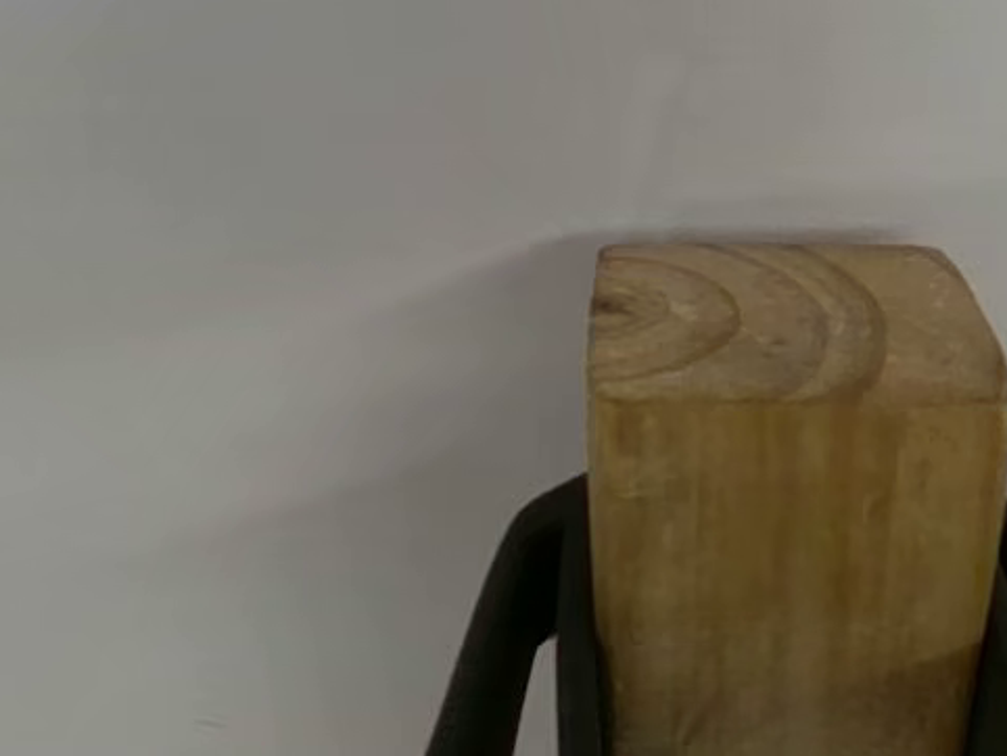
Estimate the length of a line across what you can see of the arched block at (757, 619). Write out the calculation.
Physical size ≈ 3.0 cm
Endpoints: (596, 619), (987, 619)
Size in the image = 987 − 596 = 391 px
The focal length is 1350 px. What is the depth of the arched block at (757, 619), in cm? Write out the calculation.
Depth = focal length × physical size ÷ size in the image = 1350 × 3.0 ÷ 391 = 10.4 cm
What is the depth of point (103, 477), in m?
0.14
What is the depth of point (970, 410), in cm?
9.6
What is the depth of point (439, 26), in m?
0.11
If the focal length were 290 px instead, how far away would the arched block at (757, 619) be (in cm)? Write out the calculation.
Depth = focal length × physical size ÷ size in the image = 290 × 3.0 ÷ 391 = 2.2 cm
